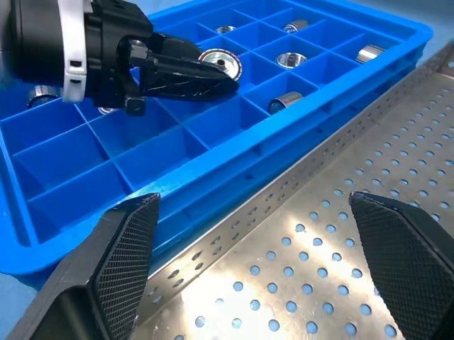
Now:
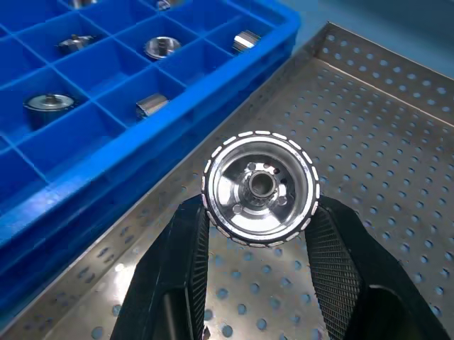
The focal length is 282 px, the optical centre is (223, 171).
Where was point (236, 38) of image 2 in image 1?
[361, 51]
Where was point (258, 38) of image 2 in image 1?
[383, 50]
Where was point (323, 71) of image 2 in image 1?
[449, 85]
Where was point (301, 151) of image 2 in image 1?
moved
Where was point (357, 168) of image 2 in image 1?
out of view
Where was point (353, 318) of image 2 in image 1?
on the gripper
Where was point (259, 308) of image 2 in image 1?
hidden
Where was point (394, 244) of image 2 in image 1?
out of view
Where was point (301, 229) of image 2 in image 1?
on the gripper
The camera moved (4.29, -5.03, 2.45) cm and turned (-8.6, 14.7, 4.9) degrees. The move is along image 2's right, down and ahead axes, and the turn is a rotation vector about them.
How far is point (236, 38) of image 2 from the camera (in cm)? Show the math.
In image 1: (361, 51)
Lens distortion: small
Without the rotation = (361, 51) rotated by (8.6, -14.7, -4.9) degrees = (275, 1)
Parallax in x = 275 - 236 = 39 px
Pixels from centre = 275 - 223 = 52 px
Depth = (focal length · move right - pixels from centre · move ahead) / parallax = (282 · 4.29 - 52 · 2.45) / 39 = (1209.78 - 127.4) / 39 = 1082.38 / 39 = 27.8 cm
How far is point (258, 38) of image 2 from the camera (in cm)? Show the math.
In image 1: (383, 50)
Lens distortion: small
Without the rotation = (383, 50) rotated by (8.6, -14.7, -4.9) degrees = (294, 1)
Parallax in y = 1 - 38 = -37 px
Pixels from centre = 1 - 171 = -170 px
Depth = (focal length · move down - pixels from centre · move ahead) / parallax = (282 · (-5.03) - (-170) · 2.45) / (-37) = (-1418.46 - (-416.5)) / (-37) = -1001.96 / (-37) = 27.1 cm
